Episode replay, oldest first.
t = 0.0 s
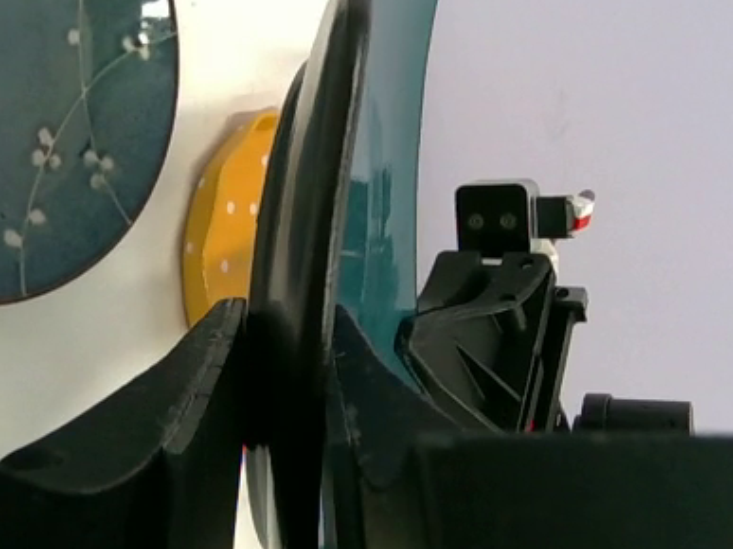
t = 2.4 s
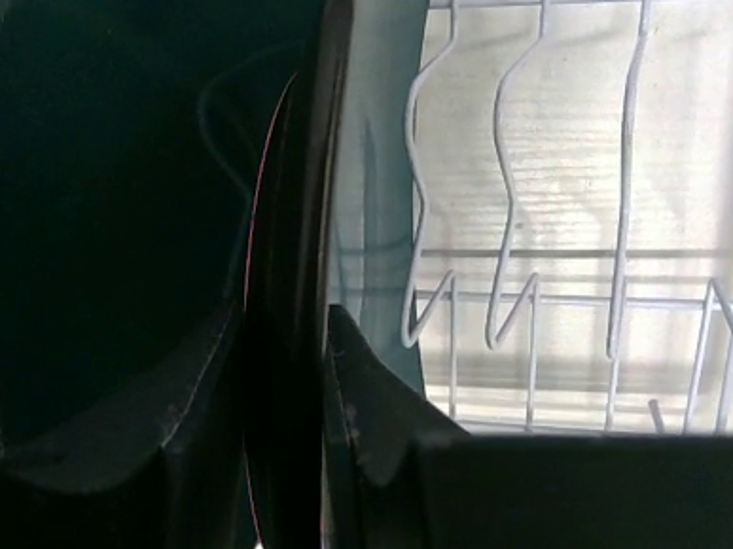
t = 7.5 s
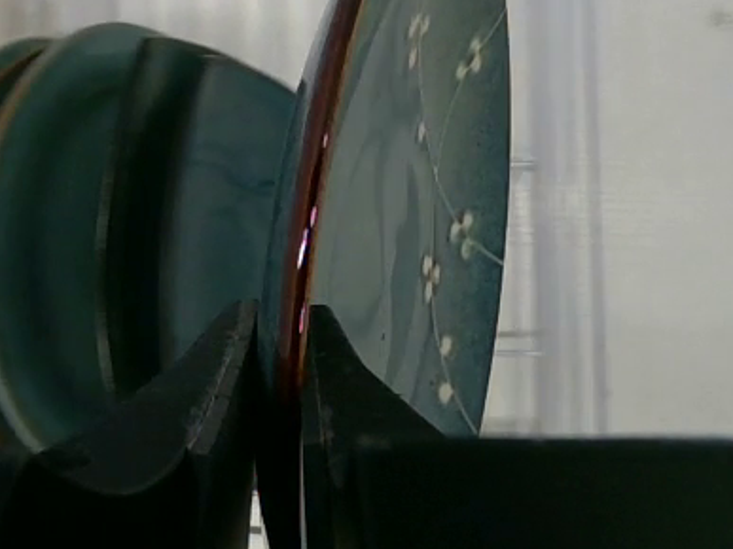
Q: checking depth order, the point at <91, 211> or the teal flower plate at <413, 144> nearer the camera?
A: the teal flower plate at <413, 144>
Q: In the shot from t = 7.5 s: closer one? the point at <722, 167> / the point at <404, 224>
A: the point at <404, 224>
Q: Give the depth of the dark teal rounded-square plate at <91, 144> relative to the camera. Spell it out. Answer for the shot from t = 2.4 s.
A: fourteen centimetres
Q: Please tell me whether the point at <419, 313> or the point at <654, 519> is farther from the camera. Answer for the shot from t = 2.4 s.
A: the point at <419, 313>
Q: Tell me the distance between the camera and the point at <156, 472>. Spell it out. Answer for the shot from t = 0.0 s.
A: seven centimetres
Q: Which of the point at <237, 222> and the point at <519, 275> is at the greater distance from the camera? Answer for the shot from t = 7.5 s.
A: the point at <519, 275>
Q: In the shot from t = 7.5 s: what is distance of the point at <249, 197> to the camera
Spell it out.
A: thirty centimetres
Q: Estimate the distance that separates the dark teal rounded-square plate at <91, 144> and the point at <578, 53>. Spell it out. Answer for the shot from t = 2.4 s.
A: nineteen centimetres
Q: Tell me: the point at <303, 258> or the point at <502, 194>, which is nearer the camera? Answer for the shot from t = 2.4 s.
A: the point at <303, 258>
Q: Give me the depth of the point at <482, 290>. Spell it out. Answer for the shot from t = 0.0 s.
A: thirty-six centimetres
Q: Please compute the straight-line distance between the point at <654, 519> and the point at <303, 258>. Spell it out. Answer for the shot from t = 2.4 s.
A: nine centimetres
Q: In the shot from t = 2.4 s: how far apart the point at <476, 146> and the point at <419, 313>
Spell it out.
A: eight centimetres
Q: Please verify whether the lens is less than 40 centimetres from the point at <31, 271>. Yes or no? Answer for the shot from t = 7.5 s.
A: yes
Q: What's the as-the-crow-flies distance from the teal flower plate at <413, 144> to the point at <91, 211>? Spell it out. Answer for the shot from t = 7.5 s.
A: sixteen centimetres
